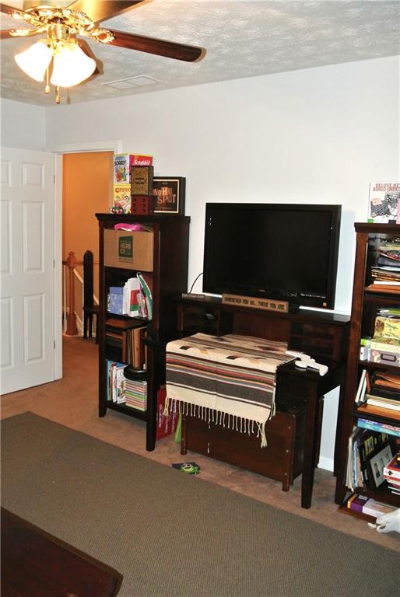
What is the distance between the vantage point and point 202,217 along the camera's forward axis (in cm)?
380

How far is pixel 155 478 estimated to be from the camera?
318 cm

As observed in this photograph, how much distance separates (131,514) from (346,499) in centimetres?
120

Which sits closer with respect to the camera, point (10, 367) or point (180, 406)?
point (180, 406)

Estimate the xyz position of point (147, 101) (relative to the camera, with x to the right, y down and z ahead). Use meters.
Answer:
(-0.40, -1.50, 4.02)

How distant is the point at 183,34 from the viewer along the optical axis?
8.86 ft

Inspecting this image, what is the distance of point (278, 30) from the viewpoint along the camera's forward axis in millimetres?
2551

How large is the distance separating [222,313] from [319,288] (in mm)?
703

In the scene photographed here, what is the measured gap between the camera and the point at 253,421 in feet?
9.94

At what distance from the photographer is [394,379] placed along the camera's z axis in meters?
2.80

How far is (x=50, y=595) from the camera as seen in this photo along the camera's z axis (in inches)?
51.8

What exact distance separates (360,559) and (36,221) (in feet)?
11.7

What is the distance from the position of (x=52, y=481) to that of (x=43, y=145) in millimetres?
3046

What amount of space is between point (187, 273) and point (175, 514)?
172 cm

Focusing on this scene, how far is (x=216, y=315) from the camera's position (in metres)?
3.58

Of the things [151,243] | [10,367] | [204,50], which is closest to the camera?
[204,50]

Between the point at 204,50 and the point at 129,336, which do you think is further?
the point at 129,336

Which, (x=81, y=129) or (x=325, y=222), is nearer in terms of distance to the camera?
(x=325, y=222)

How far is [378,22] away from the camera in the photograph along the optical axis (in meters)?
2.41

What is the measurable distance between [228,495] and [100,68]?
2676 mm

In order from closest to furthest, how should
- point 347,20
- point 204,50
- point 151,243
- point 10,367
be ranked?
point 347,20 → point 204,50 → point 151,243 → point 10,367

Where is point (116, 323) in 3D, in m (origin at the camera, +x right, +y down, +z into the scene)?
(-0.63, 0.19, 3.99)

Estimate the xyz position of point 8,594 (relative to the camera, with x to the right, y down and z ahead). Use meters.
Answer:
(-0.47, 0.74, 1.32)
